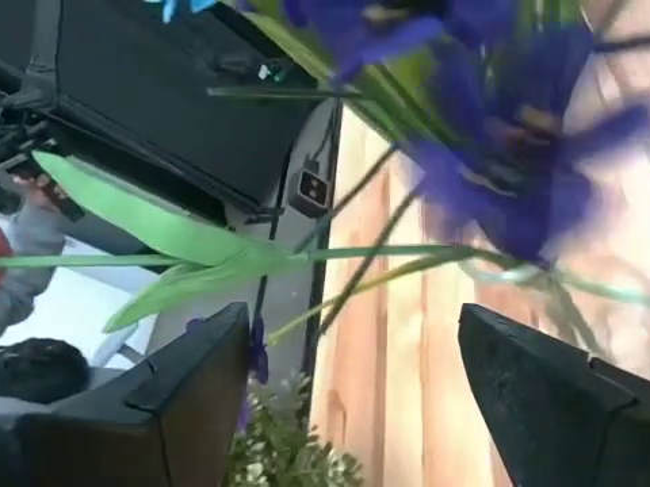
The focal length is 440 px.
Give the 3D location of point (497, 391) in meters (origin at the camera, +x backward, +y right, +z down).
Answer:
(-0.087, 0.034, 0.029)

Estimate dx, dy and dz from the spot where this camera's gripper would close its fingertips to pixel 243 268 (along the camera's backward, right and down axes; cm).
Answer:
(-6.3, -4.1, -0.9)

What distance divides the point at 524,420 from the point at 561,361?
13mm

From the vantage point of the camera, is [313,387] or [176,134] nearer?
[313,387]

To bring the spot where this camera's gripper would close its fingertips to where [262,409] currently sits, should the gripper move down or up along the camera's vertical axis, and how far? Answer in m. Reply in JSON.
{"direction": "down", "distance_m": 0.075}

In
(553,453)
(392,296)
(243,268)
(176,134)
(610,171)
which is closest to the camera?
(553,453)

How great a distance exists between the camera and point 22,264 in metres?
0.18

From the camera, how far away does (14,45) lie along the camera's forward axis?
195.5 cm

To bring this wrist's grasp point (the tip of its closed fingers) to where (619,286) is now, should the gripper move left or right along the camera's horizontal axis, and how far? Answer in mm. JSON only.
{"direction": "right", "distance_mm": 166}

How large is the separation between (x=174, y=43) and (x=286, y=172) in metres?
0.98

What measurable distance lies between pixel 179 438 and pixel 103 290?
3921mm

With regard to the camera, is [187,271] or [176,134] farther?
[176,134]

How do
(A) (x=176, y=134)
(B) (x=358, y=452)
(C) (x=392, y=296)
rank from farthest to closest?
(A) (x=176, y=134)
(C) (x=392, y=296)
(B) (x=358, y=452)

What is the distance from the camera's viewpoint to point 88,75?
213.5cm

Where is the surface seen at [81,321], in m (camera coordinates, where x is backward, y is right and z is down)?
(-3.123, -1.756, 0.562)

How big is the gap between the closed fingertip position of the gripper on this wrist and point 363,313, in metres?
0.32

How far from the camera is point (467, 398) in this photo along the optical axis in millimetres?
301

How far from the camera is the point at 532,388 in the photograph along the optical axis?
0.07 metres

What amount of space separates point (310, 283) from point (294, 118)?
2.52m

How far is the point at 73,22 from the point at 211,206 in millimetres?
1359

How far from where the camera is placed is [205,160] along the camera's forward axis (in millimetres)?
2543

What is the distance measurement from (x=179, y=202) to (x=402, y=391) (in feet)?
9.35

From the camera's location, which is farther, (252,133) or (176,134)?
(252,133)

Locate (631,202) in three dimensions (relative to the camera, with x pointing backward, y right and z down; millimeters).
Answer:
(-277, 194, -26)

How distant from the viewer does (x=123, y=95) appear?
88.12 inches

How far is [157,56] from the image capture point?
2317mm

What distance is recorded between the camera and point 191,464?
0.07m
